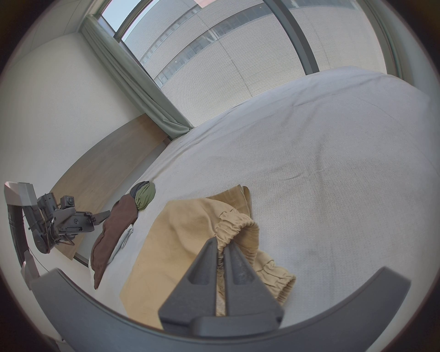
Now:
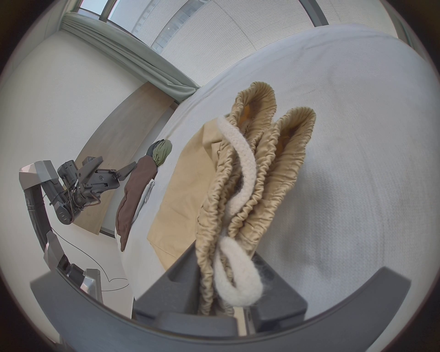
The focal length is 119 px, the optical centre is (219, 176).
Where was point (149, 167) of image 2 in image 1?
[130, 210]
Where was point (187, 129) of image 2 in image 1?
[171, 180]
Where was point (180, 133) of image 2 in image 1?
[164, 181]
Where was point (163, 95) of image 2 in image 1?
[158, 129]
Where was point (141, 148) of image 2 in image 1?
[127, 181]
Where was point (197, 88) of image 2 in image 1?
[191, 128]
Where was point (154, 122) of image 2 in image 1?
[145, 155]
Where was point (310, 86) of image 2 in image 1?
[296, 167]
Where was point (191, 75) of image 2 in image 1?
[186, 115]
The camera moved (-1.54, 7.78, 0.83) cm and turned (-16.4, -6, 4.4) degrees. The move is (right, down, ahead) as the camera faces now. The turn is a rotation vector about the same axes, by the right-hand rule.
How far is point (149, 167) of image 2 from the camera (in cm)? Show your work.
In image 1: (130, 210)
Lens distortion: too large to triangulate
Depth ≈ 46.3 cm
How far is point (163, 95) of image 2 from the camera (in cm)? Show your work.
In image 1: (158, 129)
Lens distortion: too large to triangulate
Depth ≈ 109.1 cm
